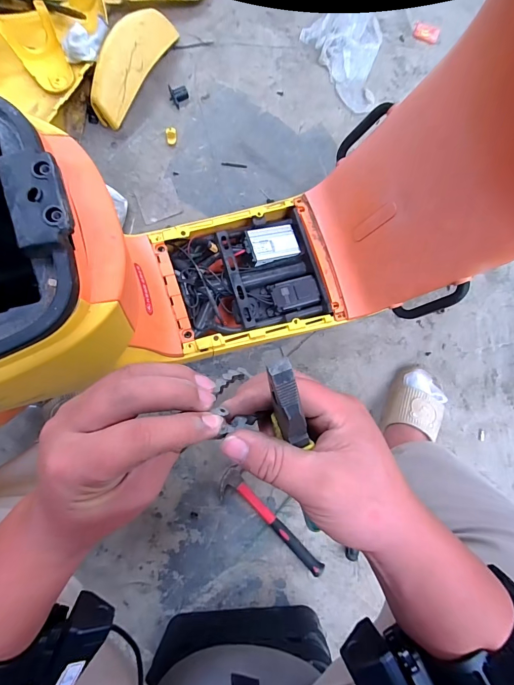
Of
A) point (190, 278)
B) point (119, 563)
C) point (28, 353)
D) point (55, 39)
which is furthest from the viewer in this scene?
point (55, 39)

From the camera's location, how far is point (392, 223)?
22.30 inches

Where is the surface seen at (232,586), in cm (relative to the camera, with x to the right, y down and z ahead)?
(-5.2, 50.8, 72.8)

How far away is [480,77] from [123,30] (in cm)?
80.0

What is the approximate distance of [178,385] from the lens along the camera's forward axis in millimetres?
197

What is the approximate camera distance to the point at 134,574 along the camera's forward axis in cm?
71.8

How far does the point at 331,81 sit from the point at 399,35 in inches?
9.33

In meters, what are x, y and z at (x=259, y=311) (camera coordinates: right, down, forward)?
(0.005, -0.064, 0.708)

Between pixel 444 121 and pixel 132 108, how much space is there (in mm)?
769

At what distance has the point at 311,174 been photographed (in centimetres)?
86.9

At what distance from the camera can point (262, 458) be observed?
19.9 cm

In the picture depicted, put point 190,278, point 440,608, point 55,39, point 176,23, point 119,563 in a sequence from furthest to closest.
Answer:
point 176,23, point 55,39, point 119,563, point 190,278, point 440,608

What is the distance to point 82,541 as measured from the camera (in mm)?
213

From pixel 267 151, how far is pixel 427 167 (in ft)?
1.630

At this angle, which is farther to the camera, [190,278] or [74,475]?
[190,278]

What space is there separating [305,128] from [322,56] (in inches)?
8.41

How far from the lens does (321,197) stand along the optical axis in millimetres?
687

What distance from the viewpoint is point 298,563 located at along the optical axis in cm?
72.3

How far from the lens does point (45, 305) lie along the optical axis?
0.935 feet

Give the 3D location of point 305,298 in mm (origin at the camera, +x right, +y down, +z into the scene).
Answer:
(97, -88, 699)

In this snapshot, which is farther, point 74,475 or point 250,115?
point 250,115

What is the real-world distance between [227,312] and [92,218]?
1.316 ft

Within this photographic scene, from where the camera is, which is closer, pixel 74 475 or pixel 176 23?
pixel 74 475
